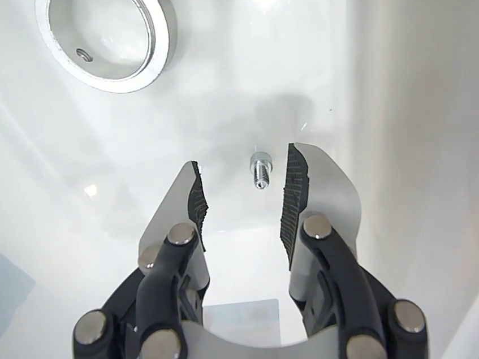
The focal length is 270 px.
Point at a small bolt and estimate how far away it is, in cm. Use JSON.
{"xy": [260, 169], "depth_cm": 14.7}
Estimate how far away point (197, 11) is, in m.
0.11
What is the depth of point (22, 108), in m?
0.13
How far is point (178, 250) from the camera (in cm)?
8.1
